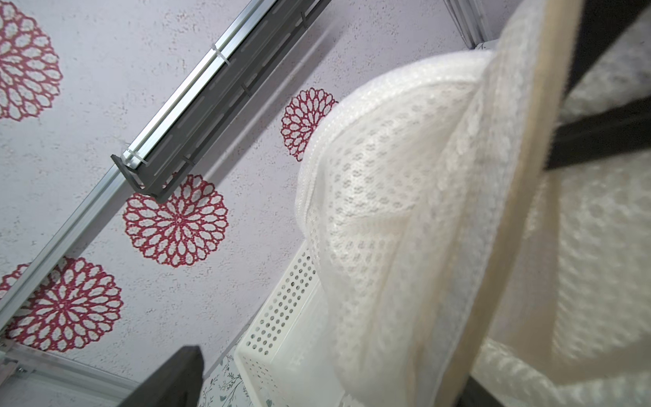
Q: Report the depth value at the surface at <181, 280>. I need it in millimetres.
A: 615 millimetres
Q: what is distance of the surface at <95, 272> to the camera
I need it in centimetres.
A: 53.7 centimetres
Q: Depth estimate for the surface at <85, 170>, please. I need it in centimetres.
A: 48.2 centimetres
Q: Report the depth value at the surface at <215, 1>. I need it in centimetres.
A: 48.0 centimetres
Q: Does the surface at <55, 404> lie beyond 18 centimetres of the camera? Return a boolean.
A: true
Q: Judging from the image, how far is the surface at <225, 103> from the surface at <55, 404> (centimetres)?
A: 60.6 centimetres
